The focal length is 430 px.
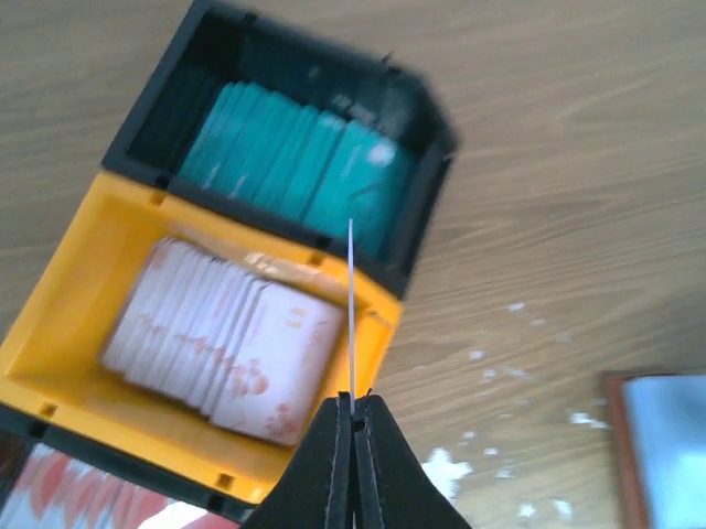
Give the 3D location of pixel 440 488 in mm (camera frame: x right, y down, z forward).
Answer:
(58, 142, 277)

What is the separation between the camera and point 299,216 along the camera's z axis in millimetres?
290

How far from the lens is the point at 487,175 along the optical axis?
32.2 cm

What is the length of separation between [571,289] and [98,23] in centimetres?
40.4

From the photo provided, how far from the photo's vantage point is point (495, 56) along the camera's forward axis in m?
0.342

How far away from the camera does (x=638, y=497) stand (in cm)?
28.0

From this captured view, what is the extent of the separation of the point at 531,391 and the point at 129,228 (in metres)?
0.276

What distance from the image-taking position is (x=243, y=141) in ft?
0.978

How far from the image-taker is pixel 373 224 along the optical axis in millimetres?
295

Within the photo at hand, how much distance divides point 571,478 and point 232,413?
0.738 feet

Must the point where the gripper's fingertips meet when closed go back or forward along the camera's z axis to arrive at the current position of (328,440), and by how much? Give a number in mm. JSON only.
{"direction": "back", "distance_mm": 24}

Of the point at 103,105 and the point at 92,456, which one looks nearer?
the point at 92,456

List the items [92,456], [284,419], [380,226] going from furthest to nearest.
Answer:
[380,226]
[284,419]
[92,456]

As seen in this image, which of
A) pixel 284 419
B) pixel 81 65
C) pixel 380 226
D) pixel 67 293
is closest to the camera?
pixel 67 293

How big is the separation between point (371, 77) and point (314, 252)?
116 millimetres

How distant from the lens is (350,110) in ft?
0.970

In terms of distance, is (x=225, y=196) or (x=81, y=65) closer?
(x=225, y=196)

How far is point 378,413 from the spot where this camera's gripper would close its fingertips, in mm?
16

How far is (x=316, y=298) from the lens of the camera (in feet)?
0.899

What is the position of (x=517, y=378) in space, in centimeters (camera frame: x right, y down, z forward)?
(11.4, 7.5, 29.4)

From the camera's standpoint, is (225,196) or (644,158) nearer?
(225,196)

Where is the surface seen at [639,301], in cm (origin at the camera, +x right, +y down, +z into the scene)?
(20.9, 2.3, 31.0)

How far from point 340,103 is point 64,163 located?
0.652 feet

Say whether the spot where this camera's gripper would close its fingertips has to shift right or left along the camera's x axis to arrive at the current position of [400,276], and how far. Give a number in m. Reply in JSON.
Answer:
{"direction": "right", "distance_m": 0.028}

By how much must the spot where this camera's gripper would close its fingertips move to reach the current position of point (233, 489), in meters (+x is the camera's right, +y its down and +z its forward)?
(-0.055, 0.067, 0.101)

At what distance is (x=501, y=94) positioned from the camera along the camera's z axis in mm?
336

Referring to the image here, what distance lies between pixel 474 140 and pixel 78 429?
1.006ft
